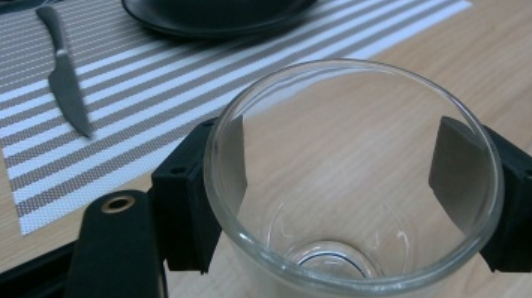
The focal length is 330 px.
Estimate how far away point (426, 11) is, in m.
0.363
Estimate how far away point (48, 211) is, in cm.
19.1
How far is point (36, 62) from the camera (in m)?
0.290
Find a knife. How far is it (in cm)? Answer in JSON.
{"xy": [62, 78], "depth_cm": 26.9}
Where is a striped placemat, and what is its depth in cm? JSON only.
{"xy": [159, 83], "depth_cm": 27.3}
